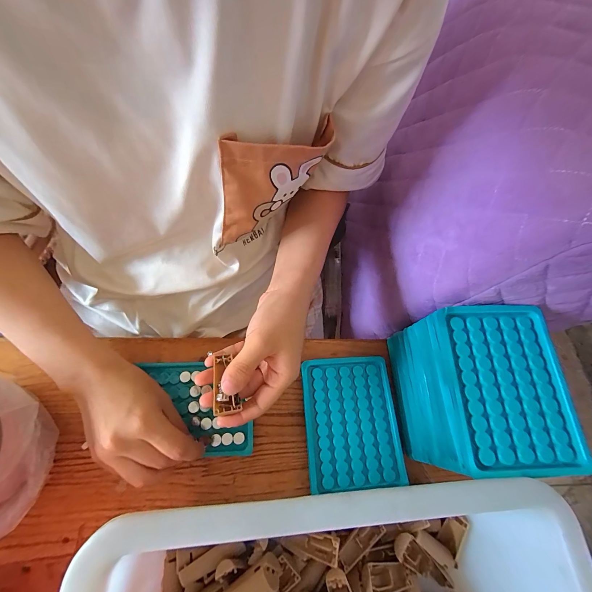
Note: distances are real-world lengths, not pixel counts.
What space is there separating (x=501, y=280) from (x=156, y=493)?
0.365 m

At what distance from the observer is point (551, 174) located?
7.37 inches

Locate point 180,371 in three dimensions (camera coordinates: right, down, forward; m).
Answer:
(-0.125, 0.082, 0.306)

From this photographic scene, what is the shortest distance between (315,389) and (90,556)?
0.679 feet

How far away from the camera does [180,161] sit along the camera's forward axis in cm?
20.7

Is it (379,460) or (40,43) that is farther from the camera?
(379,460)

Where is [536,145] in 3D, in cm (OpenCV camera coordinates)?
(17.1, -10.7, 20.1)

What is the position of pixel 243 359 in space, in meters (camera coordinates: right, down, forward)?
(-0.041, 0.050, 0.222)

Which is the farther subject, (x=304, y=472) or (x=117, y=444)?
(x=304, y=472)

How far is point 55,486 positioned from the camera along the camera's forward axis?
10.27 inches

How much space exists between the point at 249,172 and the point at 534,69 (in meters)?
0.236

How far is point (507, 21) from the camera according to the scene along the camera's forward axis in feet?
0.817

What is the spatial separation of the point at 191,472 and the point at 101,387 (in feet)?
0.399

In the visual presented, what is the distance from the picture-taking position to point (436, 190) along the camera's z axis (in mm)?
281

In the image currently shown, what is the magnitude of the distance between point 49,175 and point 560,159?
346 millimetres

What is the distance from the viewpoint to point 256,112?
0.191 meters

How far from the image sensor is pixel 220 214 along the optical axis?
9.98 inches

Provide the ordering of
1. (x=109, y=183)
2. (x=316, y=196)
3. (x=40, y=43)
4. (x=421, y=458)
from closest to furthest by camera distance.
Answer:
(x=40, y=43) < (x=109, y=183) < (x=421, y=458) < (x=316, y=196)

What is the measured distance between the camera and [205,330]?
340 millimetres

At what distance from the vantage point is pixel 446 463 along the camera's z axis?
23.6 centimetres

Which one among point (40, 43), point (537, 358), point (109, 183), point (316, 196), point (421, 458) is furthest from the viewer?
point (316, 196)

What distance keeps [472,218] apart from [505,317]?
9.4cm
